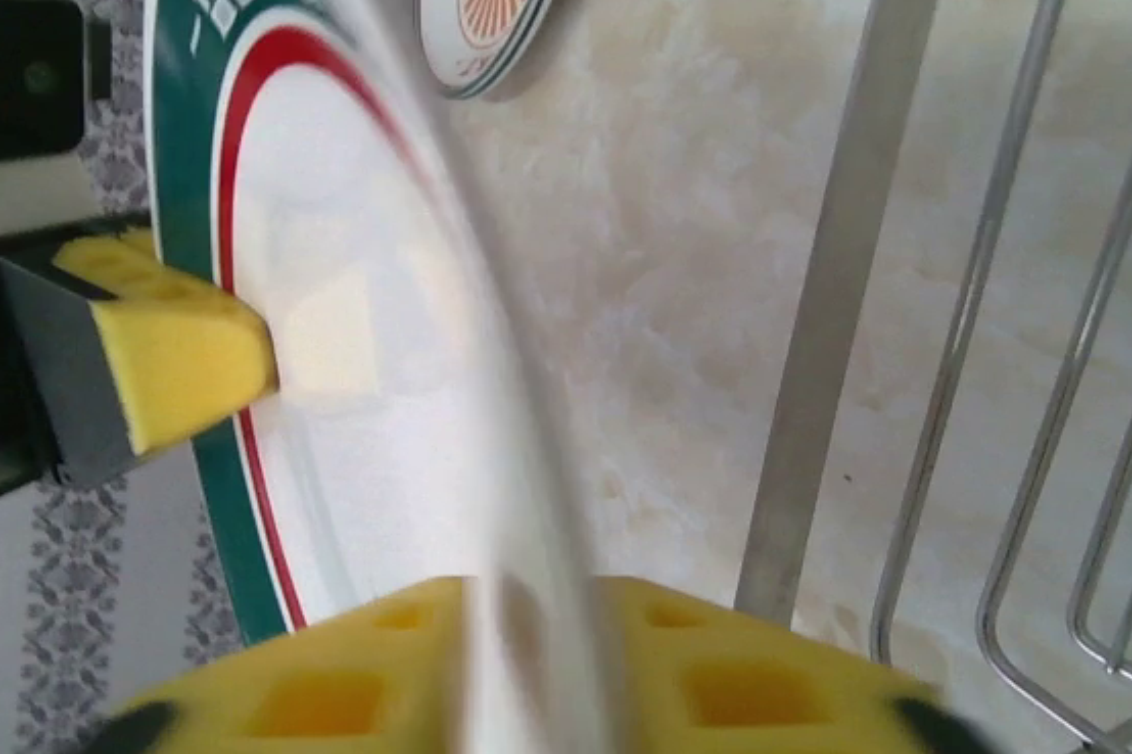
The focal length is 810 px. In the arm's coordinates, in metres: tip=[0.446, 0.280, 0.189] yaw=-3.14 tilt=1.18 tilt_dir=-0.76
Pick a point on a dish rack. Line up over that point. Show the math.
Dish rack: at (875, 139)
Spot straight below the gripper: right of the image
Offset right in the image: about 0.007 m, ignoring height (the point only appears left of the landing spot because of the viewpoint)
Offset up in the image: about 0.071 m
Image right, in the arm's axes = (cos(yaw), sin(yaw)) = (cos(-3.14), sin(-3.14)) = (-1.000, -0.002)
Image up, in the arm's axes = (-sin(yaw), cos(yaw)) = (0.002, -1.000)
Move = offset right * image right + offset up * image up = 0.007 * (-1.000, -0.002) + 0.071 * (0.002, -1.000) = (-0.007, -0.071) m
Goal = tip + move = (0.446, 0.280) + (-0.007, -0.071) = (0.439, 0.209) m
Length of the move = sqrt((-0.007)^2 + (-0.071)^2) = 0.071 m
Lined up before the move (within 0.02 m)? 0.071 >= 0.02, so no
